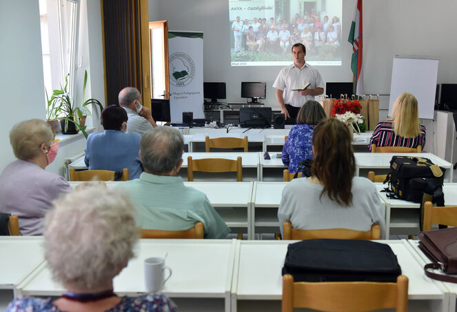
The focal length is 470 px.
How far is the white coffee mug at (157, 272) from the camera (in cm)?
171.8
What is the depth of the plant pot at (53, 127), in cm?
511.7
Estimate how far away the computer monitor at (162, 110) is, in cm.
651.2
